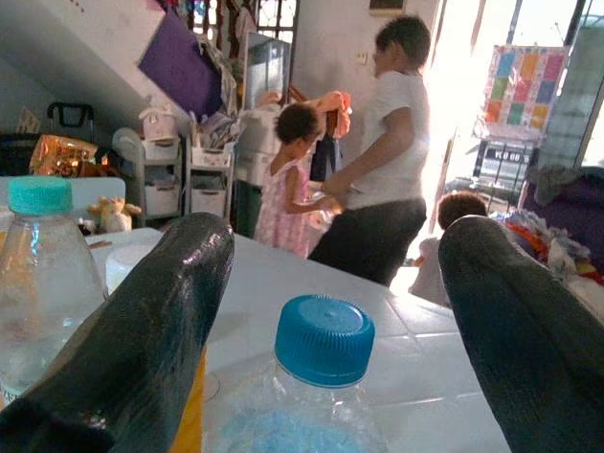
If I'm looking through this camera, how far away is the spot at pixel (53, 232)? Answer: It's 20.0 centimetres away.
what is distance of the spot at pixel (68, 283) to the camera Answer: It's about 20.6 centimetres away.
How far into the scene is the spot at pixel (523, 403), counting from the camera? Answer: The spot at pixel (523, 403) sits about 6.8 centimetres away.
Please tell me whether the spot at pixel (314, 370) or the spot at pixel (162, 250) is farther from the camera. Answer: The spot at pixel (314, 370) is the farther one.
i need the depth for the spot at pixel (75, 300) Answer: It's 20.9 centimetres away.
